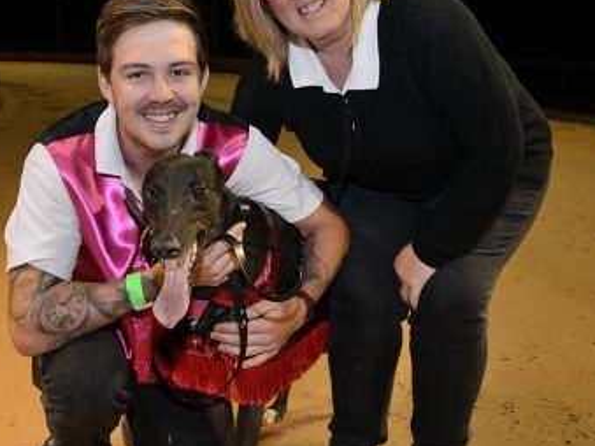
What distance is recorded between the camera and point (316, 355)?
9.87ft

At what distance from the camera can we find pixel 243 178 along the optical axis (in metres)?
2.72

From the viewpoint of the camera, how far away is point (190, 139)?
8.68ft

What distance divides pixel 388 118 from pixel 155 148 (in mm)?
740

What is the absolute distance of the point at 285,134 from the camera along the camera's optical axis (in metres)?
13.2

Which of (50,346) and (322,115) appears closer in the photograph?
(50,346)

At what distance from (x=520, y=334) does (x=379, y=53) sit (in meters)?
2.13

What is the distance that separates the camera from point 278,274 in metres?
2.71

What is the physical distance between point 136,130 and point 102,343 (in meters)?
0.55

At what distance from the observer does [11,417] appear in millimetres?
3628

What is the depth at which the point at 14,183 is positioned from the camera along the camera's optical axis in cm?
912

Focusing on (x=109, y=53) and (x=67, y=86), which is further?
(x=67, y=86)

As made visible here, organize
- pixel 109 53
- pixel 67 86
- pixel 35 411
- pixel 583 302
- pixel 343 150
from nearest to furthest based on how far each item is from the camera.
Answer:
pixel 109 53 → pixel 343 150 → pixel 35 411 → pixel 583 302 → pixel 67 86

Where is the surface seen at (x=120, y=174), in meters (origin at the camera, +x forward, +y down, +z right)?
(2.56, -0.12, -0.44)

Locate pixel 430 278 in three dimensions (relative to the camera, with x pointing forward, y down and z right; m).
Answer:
(3.01, 0.16, 0.38)

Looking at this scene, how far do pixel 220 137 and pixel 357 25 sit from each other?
1.68 feet

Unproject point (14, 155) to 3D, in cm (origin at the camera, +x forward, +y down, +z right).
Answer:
(1127, -75, -311)

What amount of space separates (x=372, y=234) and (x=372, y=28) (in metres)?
0.62

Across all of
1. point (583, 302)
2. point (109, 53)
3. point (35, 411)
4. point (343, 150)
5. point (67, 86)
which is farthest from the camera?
point (67, 86)

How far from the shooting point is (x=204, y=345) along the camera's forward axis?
2.64 m

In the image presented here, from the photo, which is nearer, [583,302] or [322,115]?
[322,115]

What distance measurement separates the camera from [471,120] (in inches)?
111

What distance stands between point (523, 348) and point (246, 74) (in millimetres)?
1919
